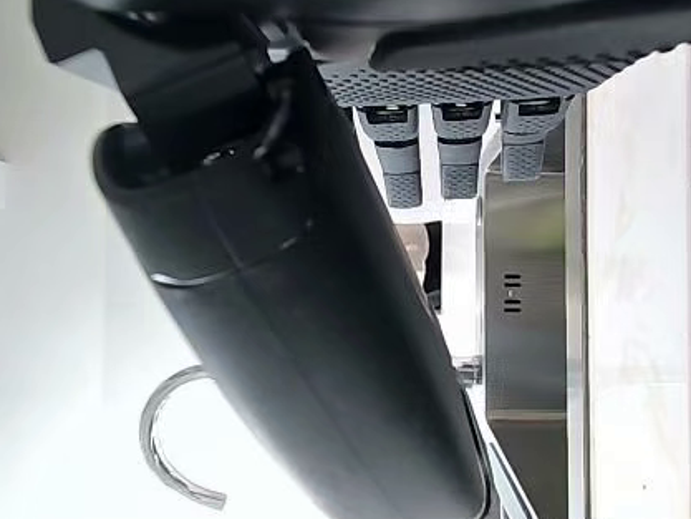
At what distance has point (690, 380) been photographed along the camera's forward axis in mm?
163

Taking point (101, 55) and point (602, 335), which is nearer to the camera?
point (101, 55)

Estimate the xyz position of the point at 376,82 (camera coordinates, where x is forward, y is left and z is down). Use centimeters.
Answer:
(8.3, -0.5, -3.0)

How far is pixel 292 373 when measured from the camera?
0.07 metres

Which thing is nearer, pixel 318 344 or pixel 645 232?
pixel 318 344

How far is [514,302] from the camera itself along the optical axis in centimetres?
53.6

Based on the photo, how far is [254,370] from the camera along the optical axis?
6.7 cm

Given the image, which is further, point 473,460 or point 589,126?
point 589,126

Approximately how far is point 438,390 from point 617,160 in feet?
0.63

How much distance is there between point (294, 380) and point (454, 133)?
0.10 meters

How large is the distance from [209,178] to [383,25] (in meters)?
0.03

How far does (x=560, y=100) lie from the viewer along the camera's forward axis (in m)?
0.11

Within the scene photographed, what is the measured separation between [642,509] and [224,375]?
204 mm

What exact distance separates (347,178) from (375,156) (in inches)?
4.66

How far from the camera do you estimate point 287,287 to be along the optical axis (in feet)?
0.20

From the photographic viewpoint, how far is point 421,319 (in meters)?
0.07

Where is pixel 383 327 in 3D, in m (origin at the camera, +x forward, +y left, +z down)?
(0.064, -0.005, 0.009)

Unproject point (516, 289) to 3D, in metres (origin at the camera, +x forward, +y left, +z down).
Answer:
(0.536, -0.190, 0.033)

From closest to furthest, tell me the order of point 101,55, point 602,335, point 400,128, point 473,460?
1. point 101,55
2. point 473,460
3. point 400,128
4. point 602,335

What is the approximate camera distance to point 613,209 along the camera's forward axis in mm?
220

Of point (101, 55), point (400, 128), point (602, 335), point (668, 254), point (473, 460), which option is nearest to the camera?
point (101, 55)

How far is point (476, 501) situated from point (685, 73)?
163mm

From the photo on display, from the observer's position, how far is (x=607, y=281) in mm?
227
